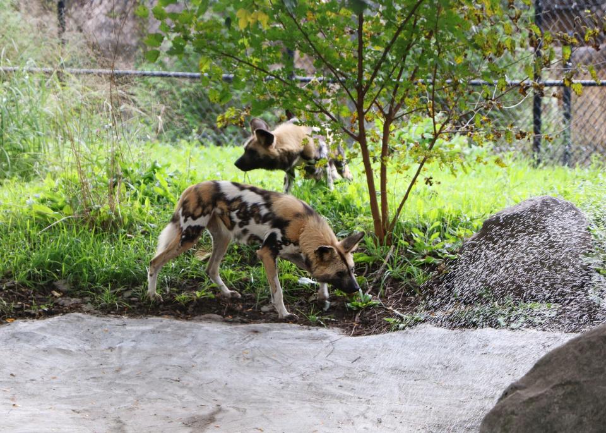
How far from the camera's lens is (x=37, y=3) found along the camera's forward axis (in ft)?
60.9

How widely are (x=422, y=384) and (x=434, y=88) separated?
3008 mm

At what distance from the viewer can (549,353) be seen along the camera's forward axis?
4.69 metres

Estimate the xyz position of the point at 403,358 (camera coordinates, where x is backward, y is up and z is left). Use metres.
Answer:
(-6.98, -0.70, -0.50)

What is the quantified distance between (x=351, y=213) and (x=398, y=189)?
124cm

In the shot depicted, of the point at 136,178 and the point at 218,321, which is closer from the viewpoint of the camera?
the point at 218,321

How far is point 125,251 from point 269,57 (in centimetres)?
190

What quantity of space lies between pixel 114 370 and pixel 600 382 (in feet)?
9.76

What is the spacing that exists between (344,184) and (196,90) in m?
6.35

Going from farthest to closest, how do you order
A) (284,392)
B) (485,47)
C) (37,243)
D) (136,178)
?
1. (136,178)
2. (37,243)
3. (485,47)
4. (284,392)

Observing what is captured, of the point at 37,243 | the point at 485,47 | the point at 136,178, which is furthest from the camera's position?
the point at 136,178

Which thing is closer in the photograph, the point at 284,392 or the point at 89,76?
the point at 284,392

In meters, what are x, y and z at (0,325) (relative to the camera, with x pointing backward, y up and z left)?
(-8.00, -0.62, 1.72)

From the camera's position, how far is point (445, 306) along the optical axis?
8.55 m

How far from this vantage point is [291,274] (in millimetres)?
9414

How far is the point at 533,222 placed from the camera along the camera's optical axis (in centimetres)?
898

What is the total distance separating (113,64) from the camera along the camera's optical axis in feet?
31.9

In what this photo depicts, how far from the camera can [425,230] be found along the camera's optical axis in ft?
33.2

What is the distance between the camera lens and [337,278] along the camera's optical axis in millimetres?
8383

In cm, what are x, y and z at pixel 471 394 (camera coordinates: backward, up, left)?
(-604, -76, -72)

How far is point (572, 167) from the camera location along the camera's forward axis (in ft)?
52.0

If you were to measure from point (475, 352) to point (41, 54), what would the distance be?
8.50 metres

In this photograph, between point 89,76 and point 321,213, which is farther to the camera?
point 89,76
